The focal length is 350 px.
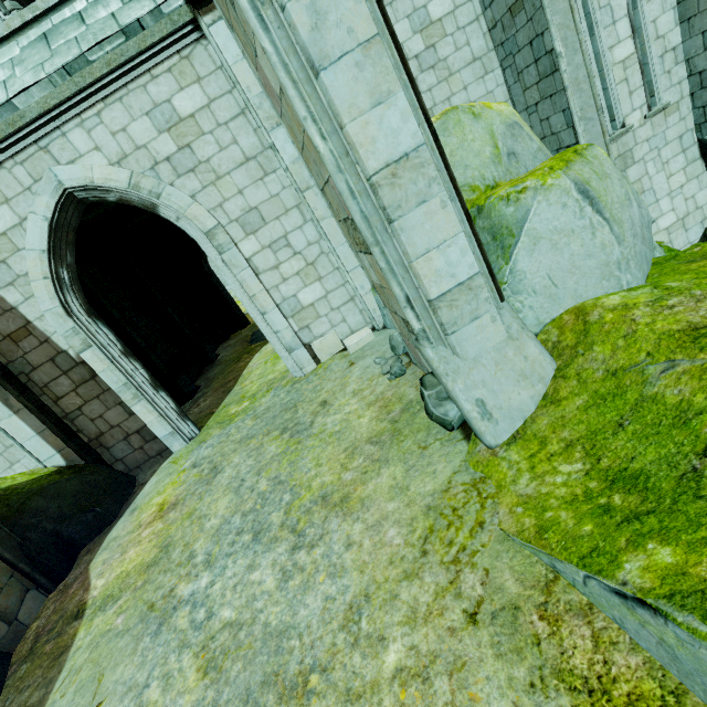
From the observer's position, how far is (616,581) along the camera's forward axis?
5.40ft

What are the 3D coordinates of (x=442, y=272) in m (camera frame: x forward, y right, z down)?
(2.90, 0.73, -0.67)

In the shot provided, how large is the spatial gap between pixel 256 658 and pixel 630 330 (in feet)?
12.2

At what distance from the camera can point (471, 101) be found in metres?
7.71

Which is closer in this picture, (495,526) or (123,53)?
(495,526)

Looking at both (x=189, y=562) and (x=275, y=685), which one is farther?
(x=189, y=562)

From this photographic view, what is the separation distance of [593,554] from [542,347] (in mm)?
1745

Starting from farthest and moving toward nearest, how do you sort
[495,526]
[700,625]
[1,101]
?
[1,101], [495,526], [700,625]

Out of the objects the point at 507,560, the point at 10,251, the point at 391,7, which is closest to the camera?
the point at 507,560

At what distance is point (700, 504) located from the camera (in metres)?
1.65

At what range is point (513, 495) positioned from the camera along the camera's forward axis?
2590 millimetres

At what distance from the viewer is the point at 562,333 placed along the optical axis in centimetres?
318

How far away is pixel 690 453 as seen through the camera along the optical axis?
75.2 inches

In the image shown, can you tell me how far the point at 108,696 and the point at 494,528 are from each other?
3.55 metres

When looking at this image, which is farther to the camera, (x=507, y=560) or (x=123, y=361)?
(x=123, y=361)

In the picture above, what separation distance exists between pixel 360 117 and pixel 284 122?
5.86 feet

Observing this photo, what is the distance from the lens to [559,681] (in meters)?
1.70

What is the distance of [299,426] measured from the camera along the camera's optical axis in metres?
5.40

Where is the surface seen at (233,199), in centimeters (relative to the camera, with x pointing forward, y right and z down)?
(623, -211, -272)

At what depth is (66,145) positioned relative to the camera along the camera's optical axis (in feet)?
18.4

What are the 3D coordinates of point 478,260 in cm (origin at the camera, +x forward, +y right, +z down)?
(308, 109, -81)

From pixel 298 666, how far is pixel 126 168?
706 centimetres

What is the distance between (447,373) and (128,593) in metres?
4.41
